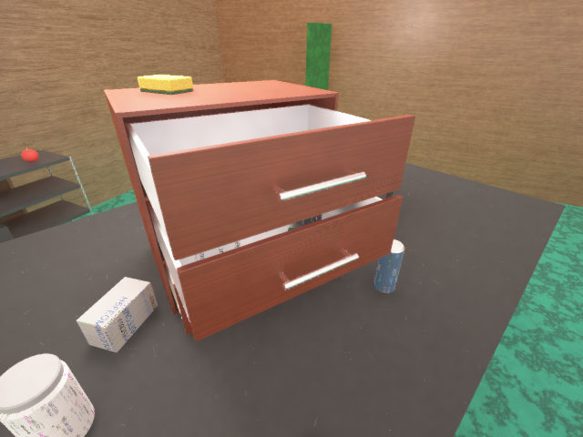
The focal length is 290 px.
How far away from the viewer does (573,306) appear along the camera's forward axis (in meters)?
1.80

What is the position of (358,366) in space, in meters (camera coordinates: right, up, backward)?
(0.130, -0.287, -0.569)

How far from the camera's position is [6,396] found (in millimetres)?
383

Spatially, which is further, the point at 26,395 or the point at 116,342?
the point at 116,342

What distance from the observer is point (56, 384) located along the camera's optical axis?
40.8cm

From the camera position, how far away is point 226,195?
36.7 cm

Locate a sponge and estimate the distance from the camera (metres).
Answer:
(165,84), 0.600 metres

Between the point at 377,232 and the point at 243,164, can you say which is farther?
the point at 377,232

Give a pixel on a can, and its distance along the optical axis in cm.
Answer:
[389,269], 69.1 cm

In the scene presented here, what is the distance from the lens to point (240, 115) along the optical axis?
63.7 centimetres

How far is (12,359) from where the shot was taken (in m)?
0.58

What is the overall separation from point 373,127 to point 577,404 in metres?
1.73

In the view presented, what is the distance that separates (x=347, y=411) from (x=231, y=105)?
22.54 inches

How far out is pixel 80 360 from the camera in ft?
1.89

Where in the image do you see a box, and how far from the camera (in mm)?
(117, 314), 580 mm

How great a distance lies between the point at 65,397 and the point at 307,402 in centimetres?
36.8

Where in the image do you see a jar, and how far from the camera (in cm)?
(44, 400), 39.4 cm

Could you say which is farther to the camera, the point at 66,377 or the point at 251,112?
the point at 251,112

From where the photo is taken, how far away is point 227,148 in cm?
34.1

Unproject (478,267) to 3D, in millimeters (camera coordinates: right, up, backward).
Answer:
(525, -137, -824)

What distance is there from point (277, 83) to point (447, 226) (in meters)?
0.73
